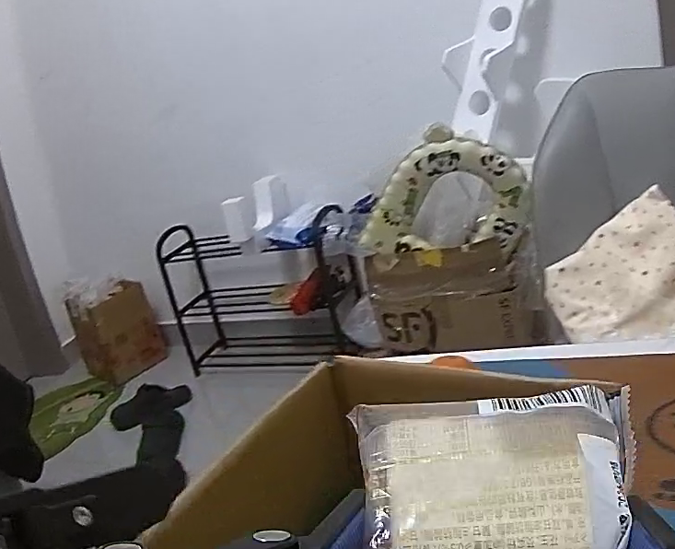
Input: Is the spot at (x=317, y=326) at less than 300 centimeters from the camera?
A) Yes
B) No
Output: A
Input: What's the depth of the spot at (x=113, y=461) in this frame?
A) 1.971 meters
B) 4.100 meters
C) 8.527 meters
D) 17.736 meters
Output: A
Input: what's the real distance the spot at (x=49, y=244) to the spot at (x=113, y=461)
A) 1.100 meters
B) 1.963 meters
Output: A
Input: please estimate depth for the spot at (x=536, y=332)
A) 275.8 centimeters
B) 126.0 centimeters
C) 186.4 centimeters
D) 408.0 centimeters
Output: C
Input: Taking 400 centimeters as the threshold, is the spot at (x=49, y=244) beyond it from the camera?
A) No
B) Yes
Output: A
